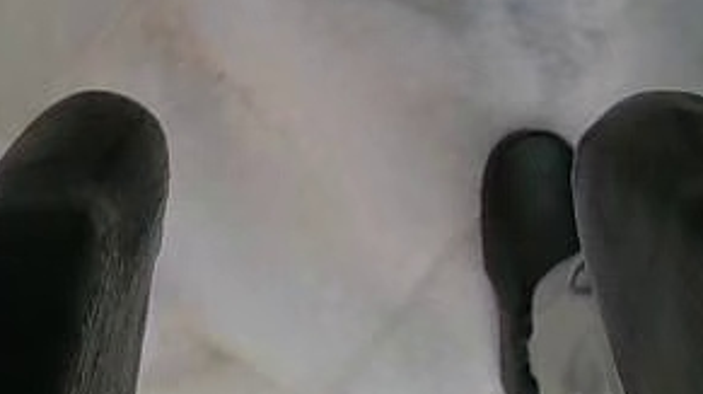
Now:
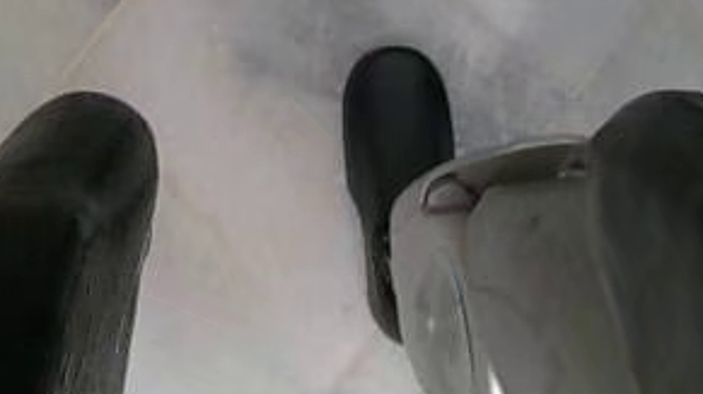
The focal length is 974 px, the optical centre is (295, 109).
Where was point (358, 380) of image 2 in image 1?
[436, 291]
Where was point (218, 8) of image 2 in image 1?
out of view
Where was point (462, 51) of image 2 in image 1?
out of view
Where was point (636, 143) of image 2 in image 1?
on the gripper
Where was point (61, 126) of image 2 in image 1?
on the gripper
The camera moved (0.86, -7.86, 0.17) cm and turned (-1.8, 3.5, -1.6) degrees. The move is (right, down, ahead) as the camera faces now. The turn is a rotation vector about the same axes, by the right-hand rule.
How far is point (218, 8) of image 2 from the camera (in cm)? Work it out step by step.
Same point in image 1: out of view, so can't triangulate
Depth ≈ 60.6 cm
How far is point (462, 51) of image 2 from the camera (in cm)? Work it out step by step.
Same point in image 1: out of view, so can't triangulate
Depth ≈ 61.2 cm
